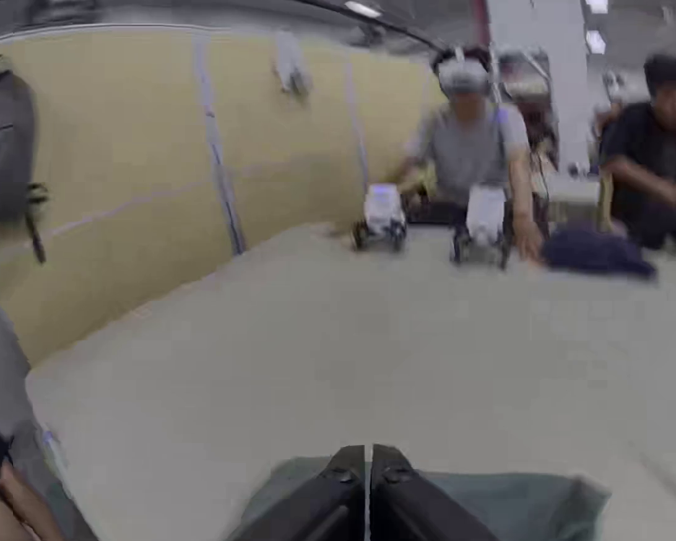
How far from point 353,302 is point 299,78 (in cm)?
131.7

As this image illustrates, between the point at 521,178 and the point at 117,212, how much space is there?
1422 millimetres

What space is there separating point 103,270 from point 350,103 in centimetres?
151.0

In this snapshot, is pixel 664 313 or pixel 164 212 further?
pixel 164 212

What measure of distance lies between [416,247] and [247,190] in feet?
2.672

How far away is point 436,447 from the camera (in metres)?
0.379

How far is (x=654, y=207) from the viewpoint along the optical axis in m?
0.983

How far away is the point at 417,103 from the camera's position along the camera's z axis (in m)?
2.358

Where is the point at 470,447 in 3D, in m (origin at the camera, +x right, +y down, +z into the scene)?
(0.159, 0.214, 0.368)

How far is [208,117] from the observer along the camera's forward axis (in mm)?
1290

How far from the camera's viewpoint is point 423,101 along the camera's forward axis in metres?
2.419

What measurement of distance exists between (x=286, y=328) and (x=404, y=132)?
2.010 m

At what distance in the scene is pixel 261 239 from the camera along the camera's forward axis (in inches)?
62.73

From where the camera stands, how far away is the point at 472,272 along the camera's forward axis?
87.5cm

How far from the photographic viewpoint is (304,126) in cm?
167.0

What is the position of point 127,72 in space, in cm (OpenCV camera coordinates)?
(-75.2, -71.0, 99.4)

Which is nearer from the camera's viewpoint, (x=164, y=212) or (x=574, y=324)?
(x=574, y=324)

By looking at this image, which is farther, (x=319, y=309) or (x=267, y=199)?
(x=267, y=199)

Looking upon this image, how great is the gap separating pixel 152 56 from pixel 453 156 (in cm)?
125.7

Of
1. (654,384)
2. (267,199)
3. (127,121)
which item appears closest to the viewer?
(654,384)

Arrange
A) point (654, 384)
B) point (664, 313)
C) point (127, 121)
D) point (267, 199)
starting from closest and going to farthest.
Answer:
point (654, 384), point (664, 313), point (127, 121), point (267, 199)

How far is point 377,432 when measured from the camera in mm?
415

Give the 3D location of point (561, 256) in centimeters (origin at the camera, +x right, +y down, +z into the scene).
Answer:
(60.3, -4.9, 82.8)
